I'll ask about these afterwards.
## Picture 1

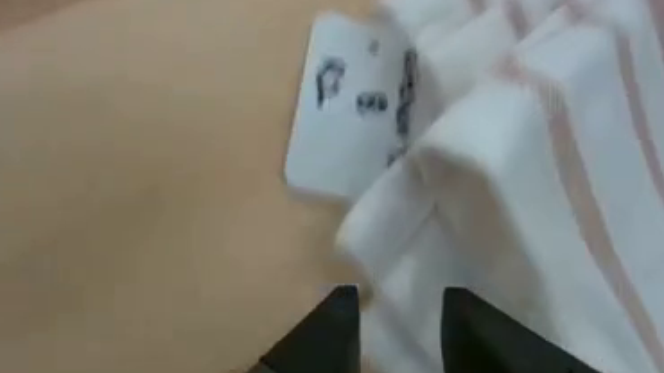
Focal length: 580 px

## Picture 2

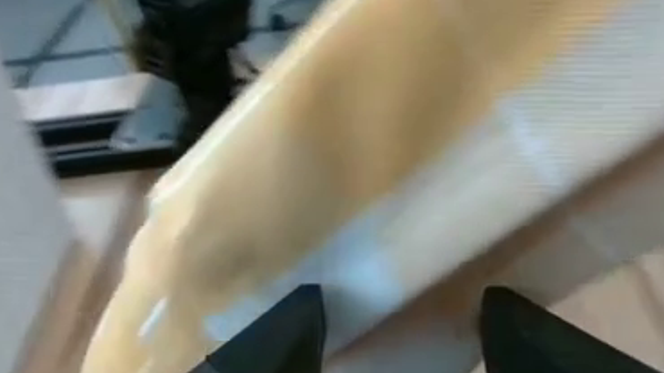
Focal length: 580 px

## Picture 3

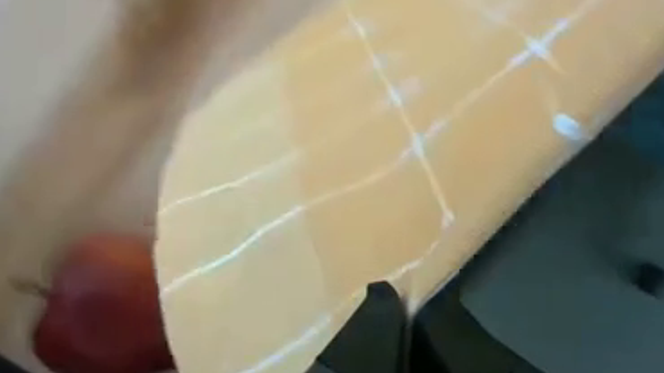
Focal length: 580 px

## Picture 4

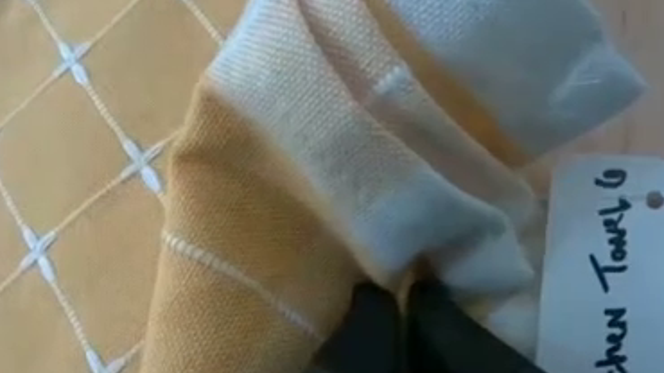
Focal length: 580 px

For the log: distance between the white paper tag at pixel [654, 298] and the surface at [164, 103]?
10.4 centimeters.

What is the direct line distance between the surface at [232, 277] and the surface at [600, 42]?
6.7 centimeters.

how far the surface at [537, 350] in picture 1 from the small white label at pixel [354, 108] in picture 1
8.6 centimeters.

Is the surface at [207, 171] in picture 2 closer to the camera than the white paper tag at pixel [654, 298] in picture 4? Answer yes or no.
No.

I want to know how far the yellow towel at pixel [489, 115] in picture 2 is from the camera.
9.5 centimeters.

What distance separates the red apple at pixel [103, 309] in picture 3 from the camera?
25.7 centimeters.

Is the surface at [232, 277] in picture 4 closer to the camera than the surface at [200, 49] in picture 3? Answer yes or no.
Yes.

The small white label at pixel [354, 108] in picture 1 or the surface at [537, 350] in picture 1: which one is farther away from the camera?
The small white label at pixel [354, 108] in picture 1.

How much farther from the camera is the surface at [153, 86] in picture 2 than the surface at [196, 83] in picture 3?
27.6 centimeters.

